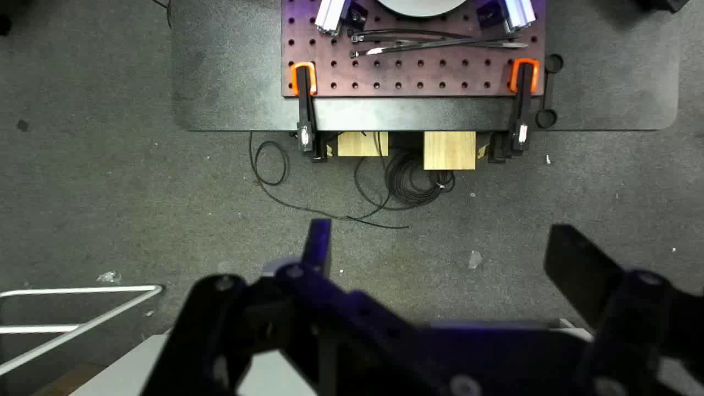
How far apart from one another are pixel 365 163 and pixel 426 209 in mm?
252

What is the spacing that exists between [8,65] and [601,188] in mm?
2020

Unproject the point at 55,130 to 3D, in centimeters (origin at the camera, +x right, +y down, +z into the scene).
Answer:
(-102.2, -23.1, 138.0)

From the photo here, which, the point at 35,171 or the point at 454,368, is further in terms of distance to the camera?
the point at 35,171

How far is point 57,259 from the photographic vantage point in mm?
1404

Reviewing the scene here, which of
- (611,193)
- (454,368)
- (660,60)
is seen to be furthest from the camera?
(611,193)

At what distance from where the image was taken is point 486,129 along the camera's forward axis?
0.512 metres

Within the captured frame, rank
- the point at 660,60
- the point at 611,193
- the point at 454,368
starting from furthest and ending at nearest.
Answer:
the point at 611,193 > the point at 660,60 > the point at 454,368

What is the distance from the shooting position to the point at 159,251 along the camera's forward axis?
4.518 ft

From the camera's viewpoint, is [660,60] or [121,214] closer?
[660,60]

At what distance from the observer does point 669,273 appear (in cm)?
128.8

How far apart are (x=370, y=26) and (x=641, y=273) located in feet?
1.447

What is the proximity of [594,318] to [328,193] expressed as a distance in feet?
4.027

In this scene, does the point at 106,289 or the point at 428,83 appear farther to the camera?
the point at 106,289

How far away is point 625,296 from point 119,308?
4.386 ft

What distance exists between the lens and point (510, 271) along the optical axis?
4.340 feet

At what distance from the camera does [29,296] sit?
1.420 metres

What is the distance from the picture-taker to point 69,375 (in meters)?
1.294

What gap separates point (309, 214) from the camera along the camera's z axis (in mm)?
1347

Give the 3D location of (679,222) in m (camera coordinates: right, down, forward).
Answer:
(1.028, 0.077, 1.280)

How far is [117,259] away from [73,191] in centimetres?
27.9

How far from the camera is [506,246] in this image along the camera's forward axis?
1.321 metres

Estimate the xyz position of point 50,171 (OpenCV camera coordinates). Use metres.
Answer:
(-1.046, -0.091, 1.389)
